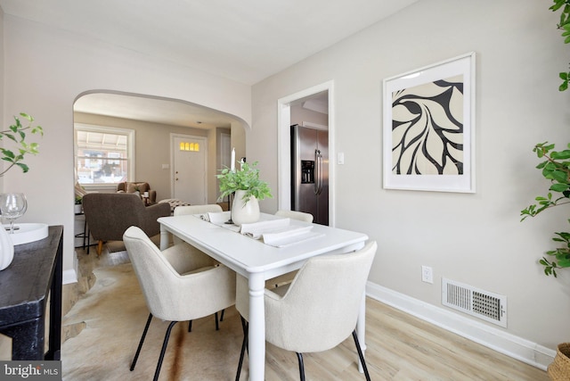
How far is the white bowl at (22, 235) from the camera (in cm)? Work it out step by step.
Edges: (6, 231), (48, 226)
True size ≈ 18.0 cm
Size in the image = √((48 − 6)² + (231 − 226)²) = 42 px
Focal length ≈ 250 px
Depth = focal length × true size / size in the image = 250 × 18.0 / 42 = 107.1 cm
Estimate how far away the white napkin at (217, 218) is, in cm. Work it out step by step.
Edges: (204, 216), (230, 216)
True size ≈ 18.7 cm
Size in the image = 230 − 204 = 26 px
Depth = focal length × true size / size in the image = 250 × 18.7 / 26 = 179.8 cm
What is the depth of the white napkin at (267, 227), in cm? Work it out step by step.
Edges: (239, 231), (290, 223)
True size ≈ 31.4 cm
Size in the image = √((290 − 239)² + (231 − 223)²) = 52 px
Depth = focal length × true size / size in the image = 250 × 31.4 / 52 = 151.0 cm
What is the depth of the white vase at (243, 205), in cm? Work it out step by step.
Edges: (239, 190), (239, 225)
True size ≈ 23.4 cm
Size in the image = 225 − 190 = 35 px
Depth = focal length × true size / size in the image = 250 × 23.4 / 35 = 167.1 cm
